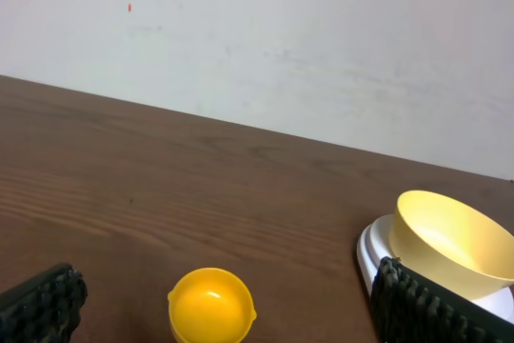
Looking down the gripper's axis, how far ahead of the tips is the white kitchen scale at (496, 303), in meters? Tell me briefly.
0.13 metres ahead.
Determine the left-right offset of the white kitchen scale at (496, 303) from the fingertips. (in meters) Tell me briefly.
0.25 metres to the right or so.
How far is the yellow scoop at (212, 313) from me, looking through this camera, in meters? Tell me briefly.
About 0.25 metres from the camera.
